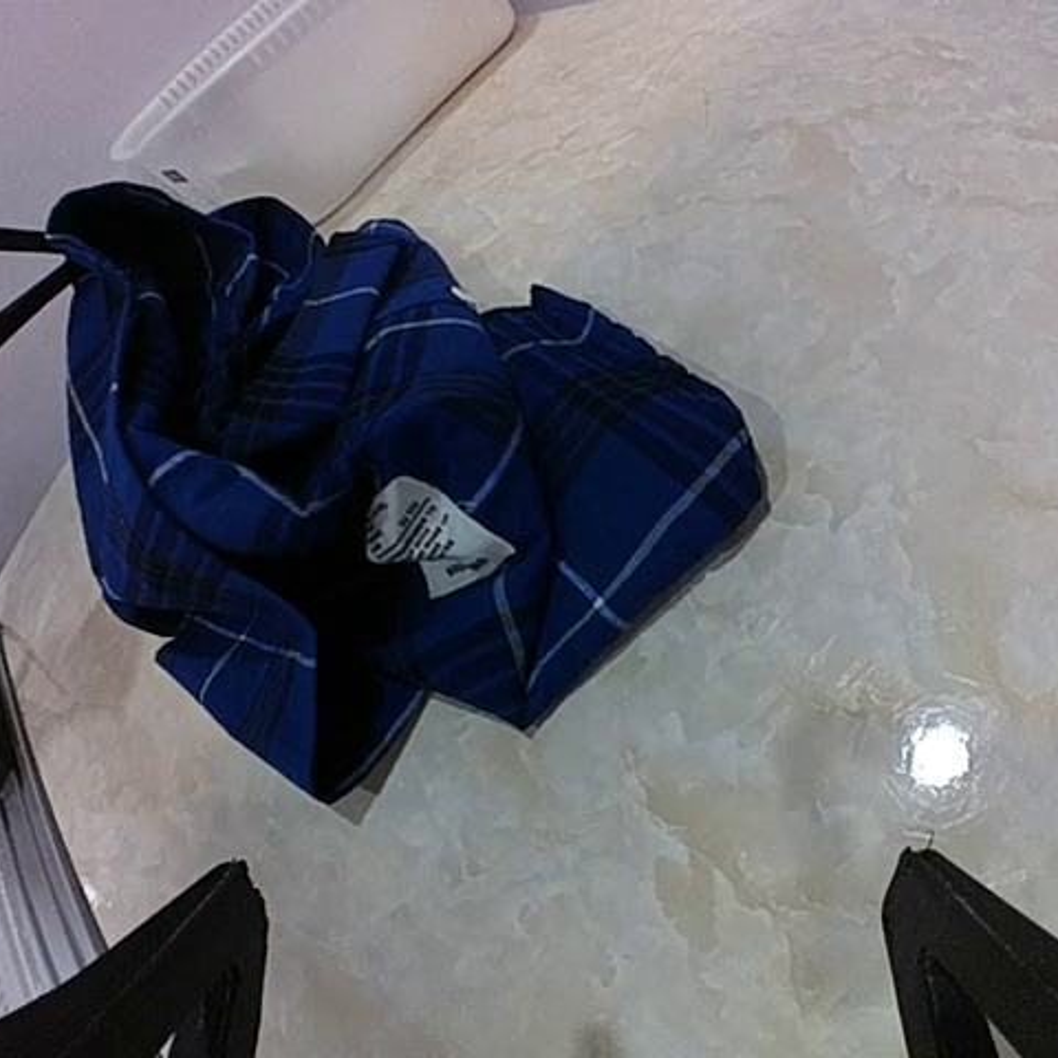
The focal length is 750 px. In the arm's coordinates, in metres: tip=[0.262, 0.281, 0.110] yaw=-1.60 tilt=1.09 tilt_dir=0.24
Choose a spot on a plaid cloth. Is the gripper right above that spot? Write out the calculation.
Plaid cloth: at (620, 446)
Going straight down, the gripper lands at: (766, 929)
Error right in the image ≈ -0.020 m
Error up in the image ≈ 0.145 m
Image right, in the arm's axes = (cos(yaw), sin(yaw)) = (cos(-1.60), sin(-1.60)) = (-0.029, -1.000)
Image up, in the arm's axes = (-sin(yaw), cos(yaw)) = (1.000, -0.029)
Move = error right * image right + error up * image up = -0.020 * (-0.029, -1.000) + 0.145 * (1.000, -0.029) = (0.146, 0.016) m
Target = tip + move = (0.262, 0.281) + (0.146, 0.016) = (0.408, 0.297) m
Distance to move = sqrt(0.146^2 + 0.016^2) = 0.147 m
Lined up (within 0.02 m)? 0.147 >= 0.02, so no
